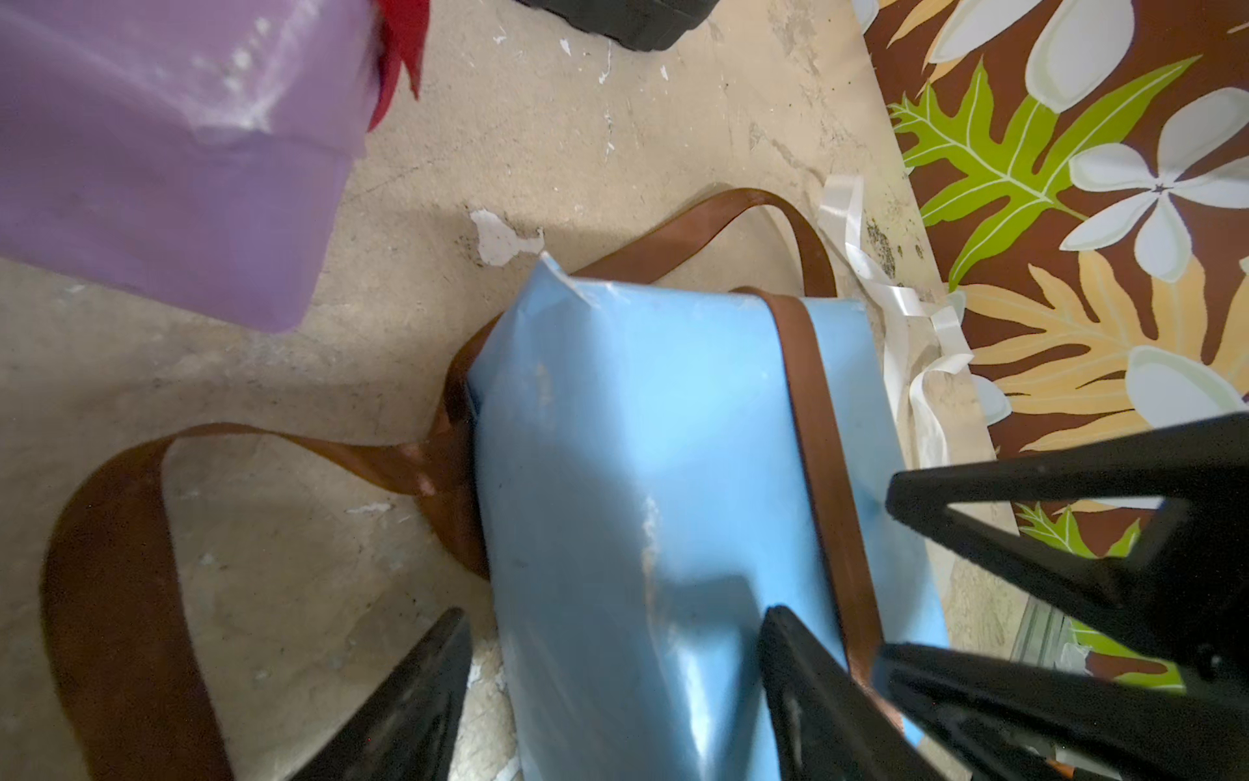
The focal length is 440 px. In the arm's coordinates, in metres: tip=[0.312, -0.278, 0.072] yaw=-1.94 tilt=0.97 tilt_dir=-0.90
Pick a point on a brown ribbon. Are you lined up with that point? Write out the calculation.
Brown ribbon: at (132, 690)
Spot straight below the gripper: (621, 634)
Error right in the image ≈ -0.083 m
Error up in the image ≈ -0.009 m
Image right, in the arm's axes = (cos(yaw), sin(yaw)) = (cos(-1.94), sin(-1.94)) = (-0.361, -0.933)
Image up, in the arm's axes = (-sin(yaw), cos(yaw)) = (0.933, -0.361)
Move = error right × image right + error up × image up = -0.083 × (-0.361, -0.933) + (-0.009) × (0.933, -0.361) = (0.022, 0.081) m
Target = tip + move = (0.312, -0.278) + (0.022, 0.081) = (0.334, -0.197) m
Distance to move = √(0.022² + 0.081²) = 0.084 m
Lined up (within 0.02 m)? 0.084 ≥ 0.02, so no
